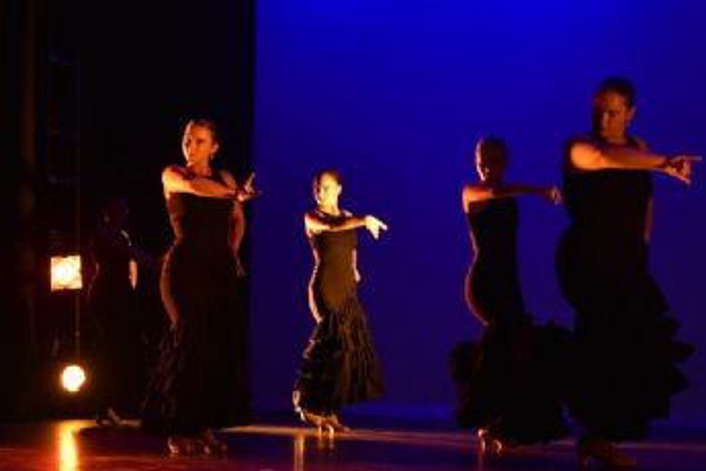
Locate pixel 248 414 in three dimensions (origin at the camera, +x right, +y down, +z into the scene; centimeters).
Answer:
(-59, 101, 1000)

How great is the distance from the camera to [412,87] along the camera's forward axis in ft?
37.4

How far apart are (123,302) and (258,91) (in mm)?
2565

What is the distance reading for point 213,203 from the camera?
753 cm

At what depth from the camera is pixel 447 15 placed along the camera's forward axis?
11311mm

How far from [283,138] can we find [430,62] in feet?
3.83

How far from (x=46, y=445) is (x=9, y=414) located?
6.35 feet

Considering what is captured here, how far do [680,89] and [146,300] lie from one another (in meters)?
3.41

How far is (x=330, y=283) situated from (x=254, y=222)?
2650 millimetres

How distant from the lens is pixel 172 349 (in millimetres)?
7552

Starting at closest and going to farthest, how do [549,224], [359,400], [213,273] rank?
[213,273], [359,400], [549,224]

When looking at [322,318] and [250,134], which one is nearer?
[322,318]

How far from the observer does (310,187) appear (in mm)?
11784

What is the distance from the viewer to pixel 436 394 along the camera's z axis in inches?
443

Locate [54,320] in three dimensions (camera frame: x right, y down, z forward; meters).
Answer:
(-1.77, 0.50, 10.50)

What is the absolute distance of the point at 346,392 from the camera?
9.23m

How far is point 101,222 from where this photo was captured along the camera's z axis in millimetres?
9992

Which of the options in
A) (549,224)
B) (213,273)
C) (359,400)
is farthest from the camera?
(549,224)

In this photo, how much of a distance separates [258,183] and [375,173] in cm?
88

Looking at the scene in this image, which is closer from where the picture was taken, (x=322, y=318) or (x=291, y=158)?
(x=322, y=318)

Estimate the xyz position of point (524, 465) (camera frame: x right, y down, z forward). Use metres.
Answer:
(0.68, 0.91, 6.98)

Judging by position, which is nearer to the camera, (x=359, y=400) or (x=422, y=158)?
(x=359, y=400)

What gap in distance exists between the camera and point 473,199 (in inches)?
307
